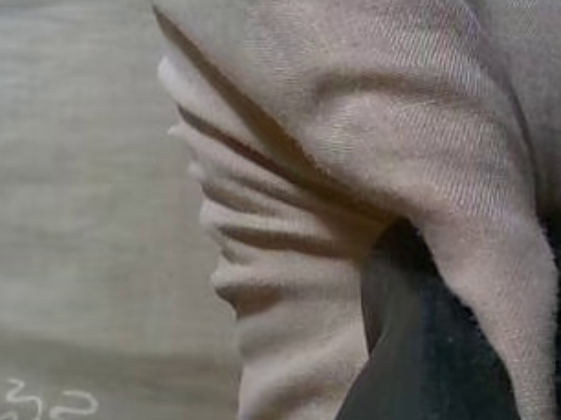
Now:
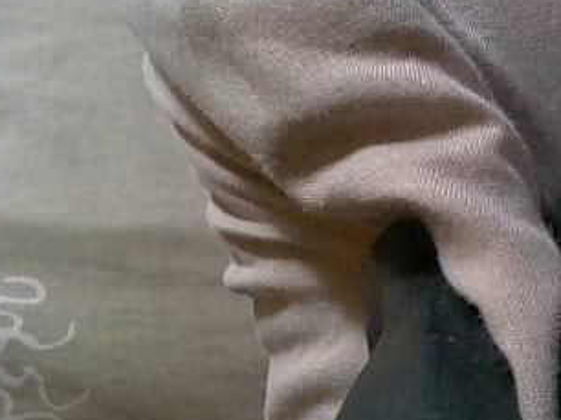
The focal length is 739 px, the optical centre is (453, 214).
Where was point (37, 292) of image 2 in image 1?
[91, 404]
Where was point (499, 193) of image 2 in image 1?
moved
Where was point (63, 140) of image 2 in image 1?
[115, 277]
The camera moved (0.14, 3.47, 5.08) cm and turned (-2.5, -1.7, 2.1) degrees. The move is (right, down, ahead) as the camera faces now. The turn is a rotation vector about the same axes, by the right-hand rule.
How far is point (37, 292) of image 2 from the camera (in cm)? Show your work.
Match in image 1: (91, 404)
Lens distortion: small
With the camera's turn undone = (91, 404) rotated by (2.5, 1.7, -2.1) degrees = (128, 380)
Parallax in x = 128 - 37 = 91 px
Pixels from centre = 128 - 453 = -325 px
Depth = (focal length * move right - pixels from centre * move ahead) / parallax = (739 * 0.14 - (-325) * 5.08) / 91 = (103.46 - (-1651)) / 91 = 1754.46 / 91 = 19.3 cm
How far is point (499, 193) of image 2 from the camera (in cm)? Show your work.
Match in image 1: it moved, so can't triangulate
Estimated depth ~ 7.3 cm
